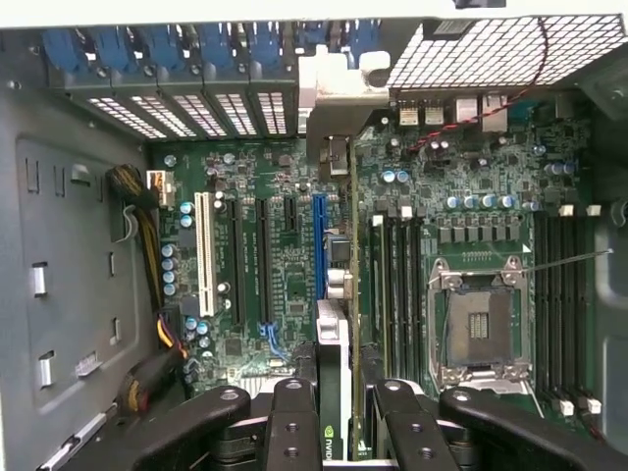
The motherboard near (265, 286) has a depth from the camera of 27.7 cm.
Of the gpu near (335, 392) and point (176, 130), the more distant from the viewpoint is point (176, 130).
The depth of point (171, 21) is 12.7 cm.
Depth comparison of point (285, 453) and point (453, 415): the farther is point (453, 415).
